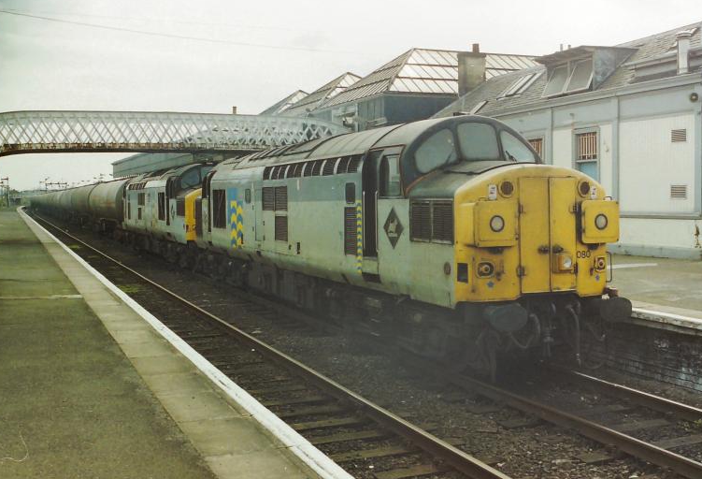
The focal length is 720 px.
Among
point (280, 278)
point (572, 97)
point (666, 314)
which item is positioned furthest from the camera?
point (572, 97)

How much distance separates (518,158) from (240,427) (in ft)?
18.9

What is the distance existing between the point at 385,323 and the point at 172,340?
10.6 feet

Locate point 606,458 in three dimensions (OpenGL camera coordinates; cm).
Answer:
(236, -203, -672)

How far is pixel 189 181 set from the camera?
2349cm

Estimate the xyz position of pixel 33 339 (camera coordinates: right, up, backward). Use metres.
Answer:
(-4.84, -1.51, -11.00)

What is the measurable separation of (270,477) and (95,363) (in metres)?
4.64

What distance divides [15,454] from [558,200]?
6527 millimetres

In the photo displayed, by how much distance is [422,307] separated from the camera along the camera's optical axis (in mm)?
9645

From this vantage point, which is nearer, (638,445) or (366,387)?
(638,445)

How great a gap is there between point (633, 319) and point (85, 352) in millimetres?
7885

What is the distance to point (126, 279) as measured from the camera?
875 inches

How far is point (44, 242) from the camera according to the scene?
3473 centimetres

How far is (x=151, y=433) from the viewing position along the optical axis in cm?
646

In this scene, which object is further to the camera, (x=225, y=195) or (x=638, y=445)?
(x=225, y=195)

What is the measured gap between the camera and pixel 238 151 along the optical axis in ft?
142

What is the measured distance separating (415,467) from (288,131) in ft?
147

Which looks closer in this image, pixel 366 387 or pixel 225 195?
pixel 366 387

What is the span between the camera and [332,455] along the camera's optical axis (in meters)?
6.96

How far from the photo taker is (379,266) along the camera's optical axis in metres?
10.3

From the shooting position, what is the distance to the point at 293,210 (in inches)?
524

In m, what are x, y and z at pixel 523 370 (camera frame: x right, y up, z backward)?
(2.35, -1.79, -9.87)

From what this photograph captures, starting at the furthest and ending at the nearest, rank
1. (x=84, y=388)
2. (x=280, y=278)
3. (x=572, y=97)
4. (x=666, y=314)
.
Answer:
(x=572, y=97) > (x=280, y=278) > (x=666, y=314) > (x=84, y=388)
